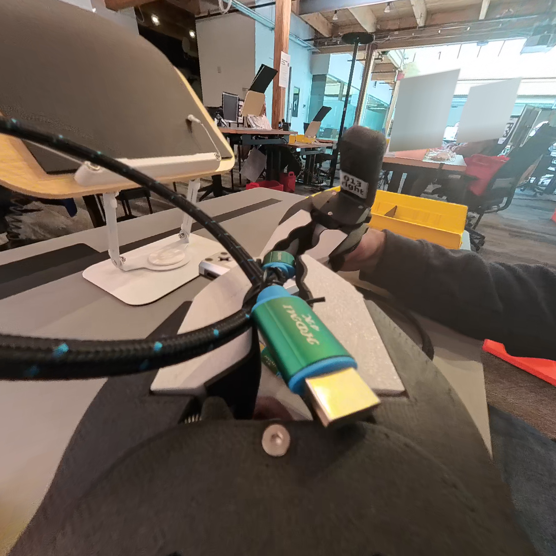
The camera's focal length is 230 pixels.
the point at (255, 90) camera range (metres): 2.422
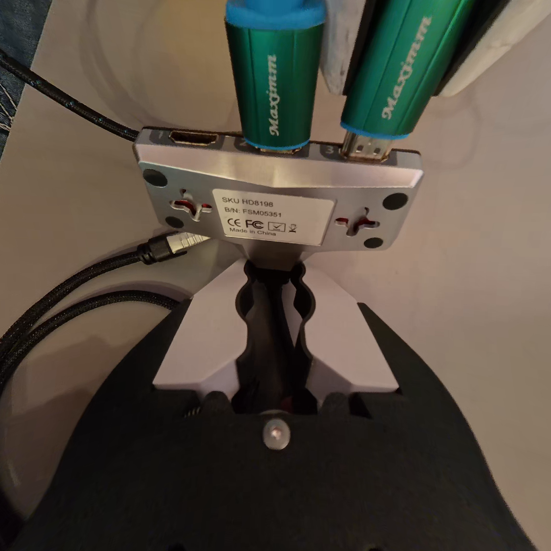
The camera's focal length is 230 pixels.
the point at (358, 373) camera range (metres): 0.067
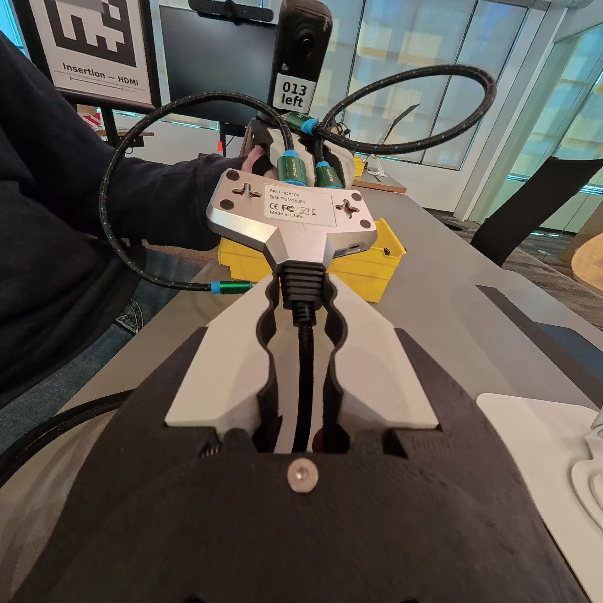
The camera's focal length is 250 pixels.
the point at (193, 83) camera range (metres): 3.028
